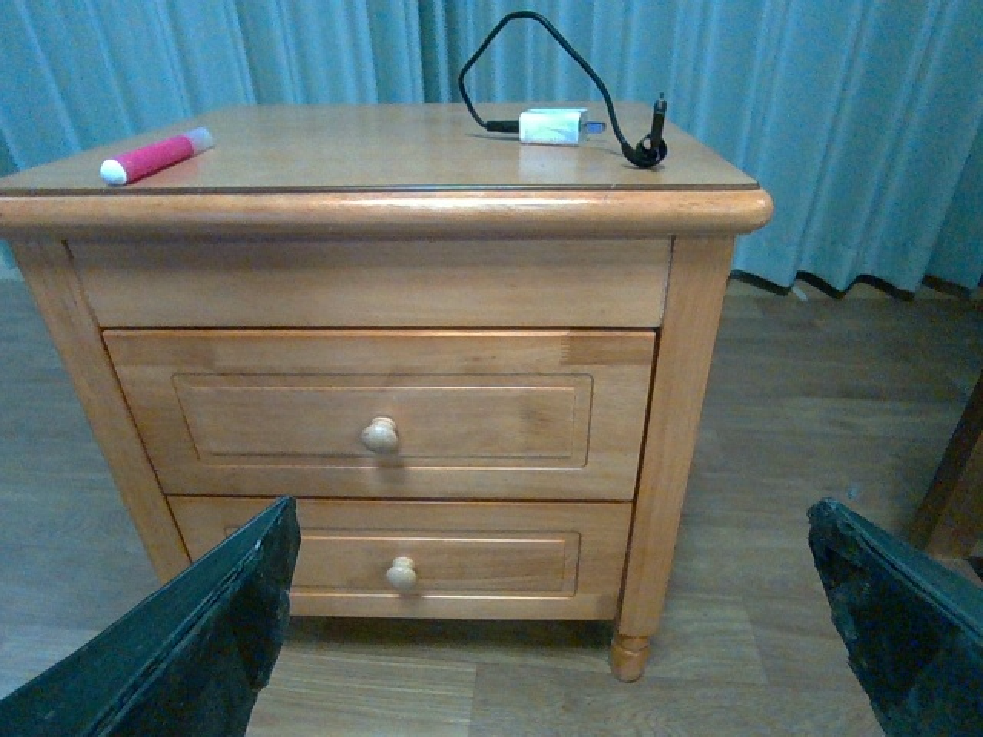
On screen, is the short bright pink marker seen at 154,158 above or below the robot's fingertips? In the 2D image, the short bright pink marker seen at 154,158 is above the robot's fingertips.
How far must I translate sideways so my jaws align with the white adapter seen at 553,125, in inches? Something like 1.4in right.
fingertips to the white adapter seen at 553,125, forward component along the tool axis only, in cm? About 40.8cm along the axis.
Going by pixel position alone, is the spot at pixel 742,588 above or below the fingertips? In the picture, the spot at pixel 742,588 is below the fingertips.
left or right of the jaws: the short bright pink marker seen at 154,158 I'd say left.
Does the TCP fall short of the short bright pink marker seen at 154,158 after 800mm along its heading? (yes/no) No.
